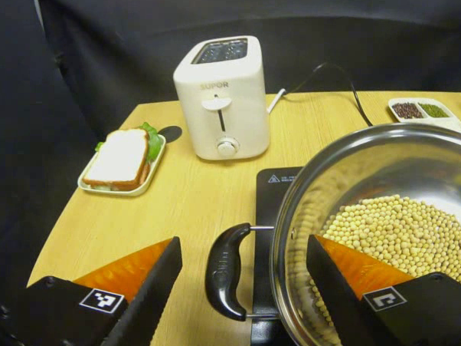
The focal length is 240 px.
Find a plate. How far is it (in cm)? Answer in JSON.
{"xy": [88, 188], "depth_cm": 31.3}
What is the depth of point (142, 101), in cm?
60.4
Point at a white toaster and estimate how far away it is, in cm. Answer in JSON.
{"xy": [217, 77], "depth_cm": 27.9}
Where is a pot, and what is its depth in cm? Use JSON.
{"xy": [432, 165], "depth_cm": 20.2}
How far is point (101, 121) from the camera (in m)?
0.634
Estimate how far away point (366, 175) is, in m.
0.215
